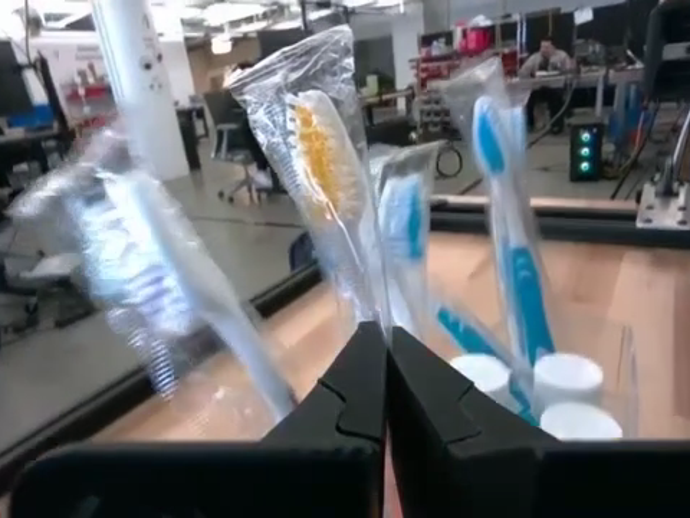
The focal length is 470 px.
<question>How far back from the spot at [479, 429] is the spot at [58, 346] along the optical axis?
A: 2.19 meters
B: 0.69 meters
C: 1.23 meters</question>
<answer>A</answer>
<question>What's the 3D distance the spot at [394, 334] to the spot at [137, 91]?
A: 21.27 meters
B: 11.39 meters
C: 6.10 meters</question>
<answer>C</answer>
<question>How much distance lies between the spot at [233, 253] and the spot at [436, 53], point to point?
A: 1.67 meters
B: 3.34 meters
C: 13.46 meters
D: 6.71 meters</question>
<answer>B</answer>
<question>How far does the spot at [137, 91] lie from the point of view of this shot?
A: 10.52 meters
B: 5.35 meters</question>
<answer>B</answer>
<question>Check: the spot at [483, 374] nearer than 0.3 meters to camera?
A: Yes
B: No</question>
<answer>A</answer>
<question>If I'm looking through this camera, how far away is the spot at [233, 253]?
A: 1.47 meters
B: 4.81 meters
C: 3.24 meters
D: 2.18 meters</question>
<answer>C</answer>
